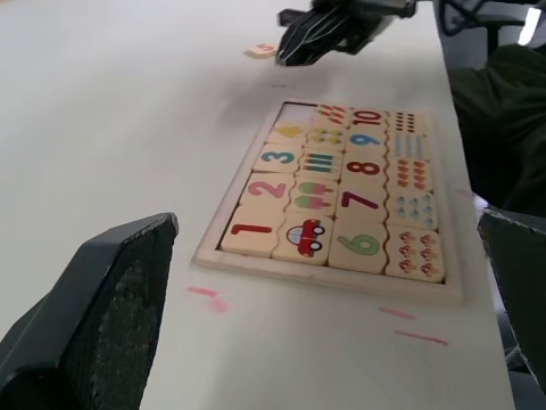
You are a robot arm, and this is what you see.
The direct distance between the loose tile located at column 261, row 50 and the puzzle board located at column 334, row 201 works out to 273 mm.
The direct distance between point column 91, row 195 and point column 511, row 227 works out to 236 mm.
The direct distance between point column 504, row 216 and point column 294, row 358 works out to 117 mm.
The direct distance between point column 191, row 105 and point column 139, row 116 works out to 44 mm.
